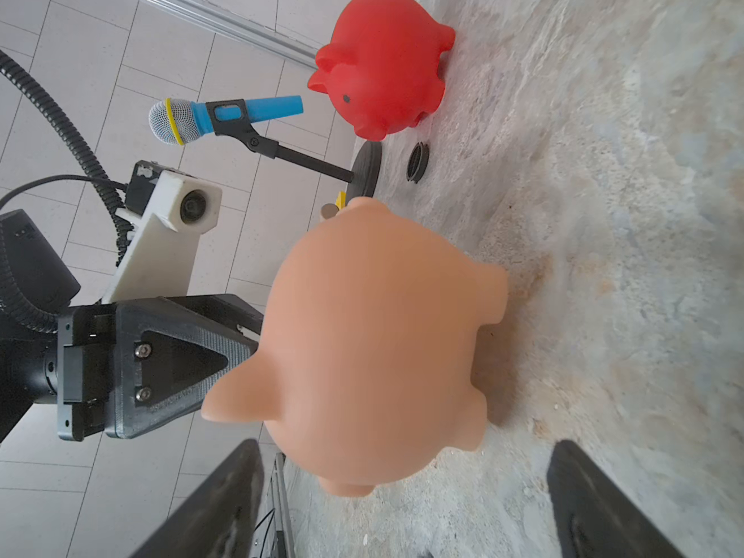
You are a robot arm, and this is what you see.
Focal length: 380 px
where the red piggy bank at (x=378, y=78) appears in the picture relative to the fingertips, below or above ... above
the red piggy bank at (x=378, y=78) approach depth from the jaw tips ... 286 millimetres
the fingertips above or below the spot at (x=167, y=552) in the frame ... above
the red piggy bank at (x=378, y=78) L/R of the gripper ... left
